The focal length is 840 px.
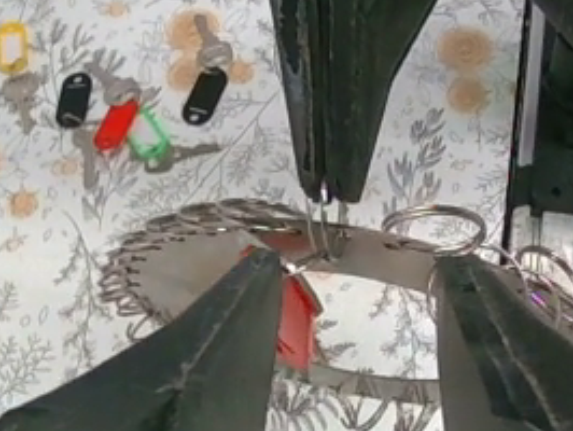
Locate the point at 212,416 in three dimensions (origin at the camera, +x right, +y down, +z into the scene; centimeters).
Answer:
(-0.8, 2.2, 9.3)

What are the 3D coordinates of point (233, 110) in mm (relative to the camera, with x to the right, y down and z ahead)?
(-36, -74, 593)

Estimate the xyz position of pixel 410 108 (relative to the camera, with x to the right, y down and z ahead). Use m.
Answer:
(0.086, -0.074, 0.575)

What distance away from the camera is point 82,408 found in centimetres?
8.3

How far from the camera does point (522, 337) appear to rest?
9.9 centimetres

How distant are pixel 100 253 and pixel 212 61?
162 millimetres

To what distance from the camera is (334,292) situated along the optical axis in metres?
0.522

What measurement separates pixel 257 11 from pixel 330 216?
47.2cm

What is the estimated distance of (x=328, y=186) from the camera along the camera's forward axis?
0.557ft

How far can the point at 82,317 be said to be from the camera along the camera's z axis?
1.768ft

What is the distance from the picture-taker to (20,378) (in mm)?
527

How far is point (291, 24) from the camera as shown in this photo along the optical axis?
0.158 m

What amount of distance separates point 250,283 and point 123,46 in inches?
21.12

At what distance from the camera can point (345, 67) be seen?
0.158 meters

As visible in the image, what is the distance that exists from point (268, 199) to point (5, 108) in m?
0.211

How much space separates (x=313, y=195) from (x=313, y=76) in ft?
0.081

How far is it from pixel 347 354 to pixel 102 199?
0.650 feet

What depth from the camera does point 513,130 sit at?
56.7cm
